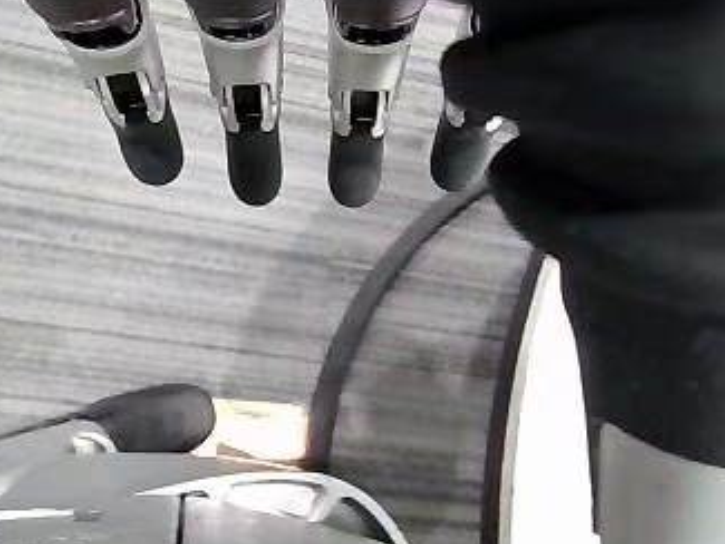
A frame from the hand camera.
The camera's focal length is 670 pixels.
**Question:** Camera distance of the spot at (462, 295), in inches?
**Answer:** ~27.3 in.

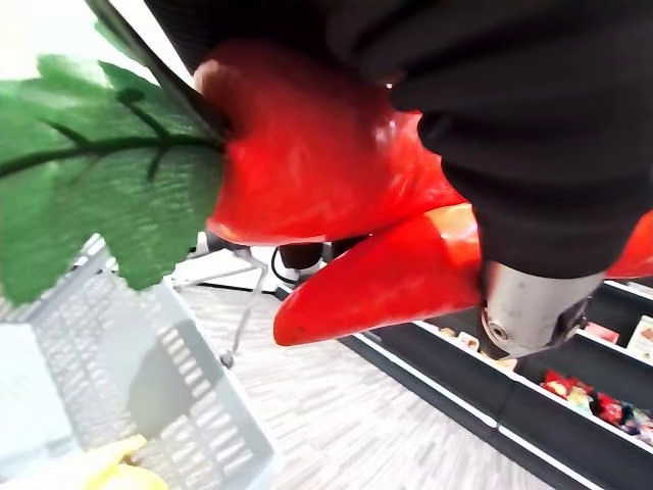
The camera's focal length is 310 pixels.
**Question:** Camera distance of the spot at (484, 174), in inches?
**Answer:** ~2.6 in.

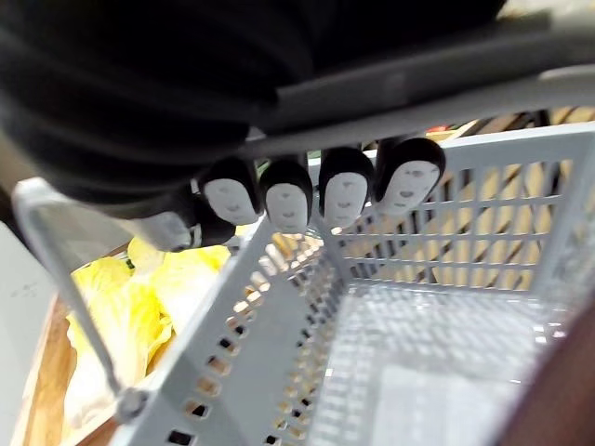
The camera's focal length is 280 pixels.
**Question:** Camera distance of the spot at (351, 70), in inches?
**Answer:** ~2.0 in.

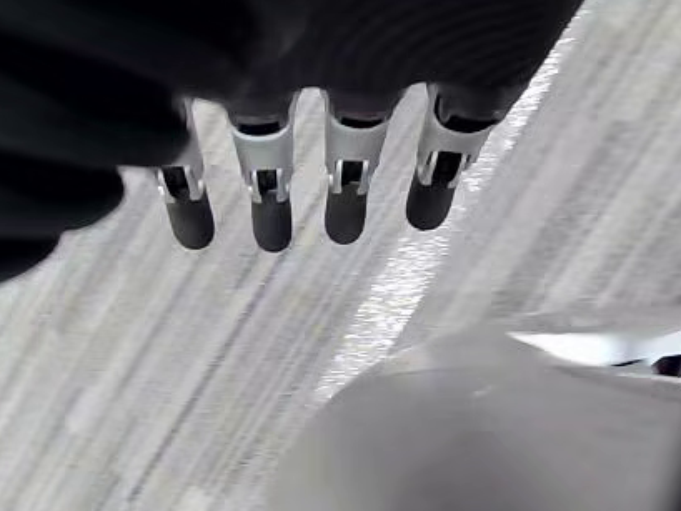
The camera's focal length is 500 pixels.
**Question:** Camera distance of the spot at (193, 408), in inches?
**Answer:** ~25.7 in.

